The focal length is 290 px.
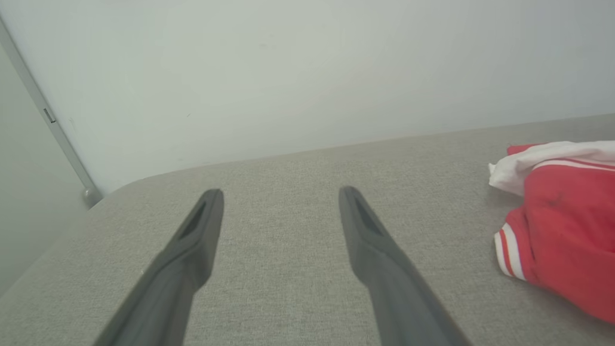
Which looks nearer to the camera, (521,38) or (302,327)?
(302,327)

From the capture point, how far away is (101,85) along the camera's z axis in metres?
0.640

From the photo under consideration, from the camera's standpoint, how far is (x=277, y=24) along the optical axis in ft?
1.899

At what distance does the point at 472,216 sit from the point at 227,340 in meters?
0.244

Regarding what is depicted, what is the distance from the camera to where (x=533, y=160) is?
0.819ft

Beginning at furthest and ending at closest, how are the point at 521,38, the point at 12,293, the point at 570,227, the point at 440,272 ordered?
the point at 521,38 → the point at 12,293 → the point at 440,272 → the point at 570,227

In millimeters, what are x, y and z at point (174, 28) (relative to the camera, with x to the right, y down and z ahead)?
(-273, -296, 583)

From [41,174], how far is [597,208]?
3.011 ft

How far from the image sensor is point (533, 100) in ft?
2.110

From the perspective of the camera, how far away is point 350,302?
225mm

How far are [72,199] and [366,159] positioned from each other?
29.33 inches

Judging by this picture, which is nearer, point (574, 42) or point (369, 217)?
point (369, 217)

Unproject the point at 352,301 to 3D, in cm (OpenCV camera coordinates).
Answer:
(3.5, 9.9, 22.6)

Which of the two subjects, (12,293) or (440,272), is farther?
(12,293)

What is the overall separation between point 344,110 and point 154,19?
1.438 feet

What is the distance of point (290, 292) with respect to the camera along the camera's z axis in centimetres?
24.0

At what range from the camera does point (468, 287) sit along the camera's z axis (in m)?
0.221

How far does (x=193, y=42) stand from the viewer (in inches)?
23.45

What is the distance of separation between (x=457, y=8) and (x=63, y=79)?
2.809 feet

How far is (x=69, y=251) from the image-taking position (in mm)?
347

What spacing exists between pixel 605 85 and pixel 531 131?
0.389 meters

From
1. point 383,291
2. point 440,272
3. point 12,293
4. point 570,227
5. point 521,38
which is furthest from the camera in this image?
point 521,38

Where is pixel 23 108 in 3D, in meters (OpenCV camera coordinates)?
(-0.630, -0.144, 0.600)
